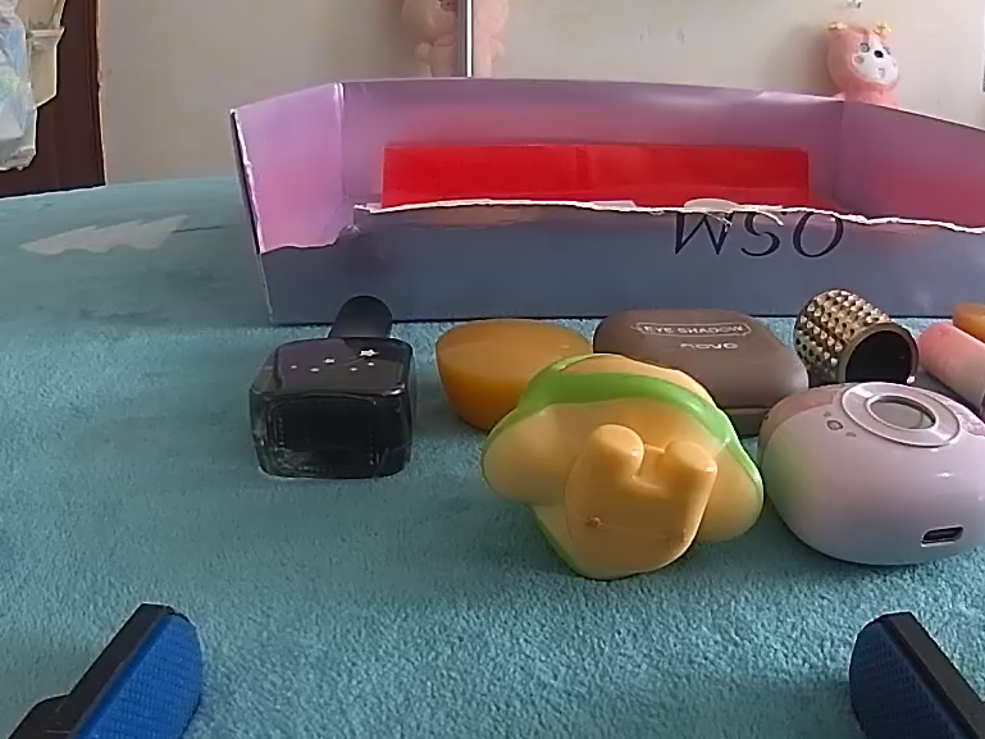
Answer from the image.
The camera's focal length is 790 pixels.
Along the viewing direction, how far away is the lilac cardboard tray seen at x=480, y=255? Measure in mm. The distance between the lens and the lilac cardboard tray seen at x=480, y=255 is 230 mm.
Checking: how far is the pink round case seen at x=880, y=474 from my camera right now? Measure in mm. The pink round case seen at x=880, y=474 appears at a camera distance of 128 mm.
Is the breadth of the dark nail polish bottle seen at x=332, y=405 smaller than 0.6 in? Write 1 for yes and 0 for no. 0
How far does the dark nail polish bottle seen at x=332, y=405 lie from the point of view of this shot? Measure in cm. Measured from the camera, the dark nail polish bottle seen at x=332, y=405 is 15.9 cm away.
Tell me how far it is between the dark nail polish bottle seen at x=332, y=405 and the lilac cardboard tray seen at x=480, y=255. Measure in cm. The direct distance between the dark nail polish bottle seen at x=332, y=405 and the lilac cardboard tray seen at x=480, y=255 works out to 8.8 cm.
